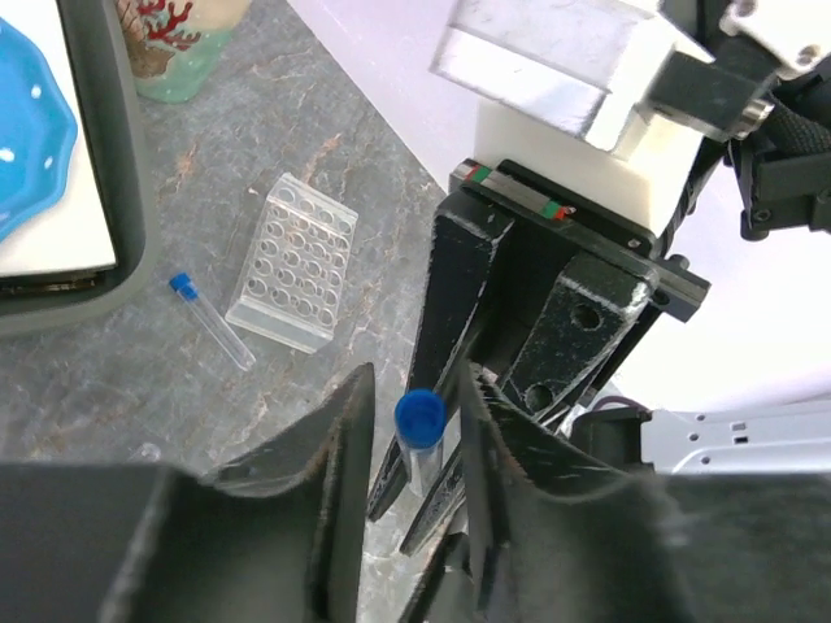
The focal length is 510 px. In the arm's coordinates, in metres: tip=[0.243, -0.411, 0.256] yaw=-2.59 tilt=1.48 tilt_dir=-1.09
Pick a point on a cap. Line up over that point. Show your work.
Cap: at (420, 412)
Where the gripper would land: (186, 518)
Error right in the image ≈ -0.009 m (measured parallel to the ground, though from here the point appears right of the landing spot)
Error up in the image ≈ -0.017 m (measured parallel to the ground, though from here the point appears above the landing spot)
Image right, in the arm's axes = (cos(yaw), sin(yaw)) = (cos(-2.59), sin(-2.59)) = (-0.852, -0.524)
Image up, in the arm's axes = (-sin(yaw), cos(yaw)) = (0.524, -0.852)
Move = error right * image right + error up * image up = -0.009 * (-0.852, -0.524) + (-0.017) * (0.524, -0.852) = (-0.001, 0.019) m
Goal = tip + move = (0.243, -0.411) + (-0.001, 0.019) = (0.242, -0.392) m
Length of the move = sqrt((-0.001)^2 + 0.019^2) = 0.019 m
Lined up to begin with (within 0.02 m)? 0.019 < 0.02, so yes
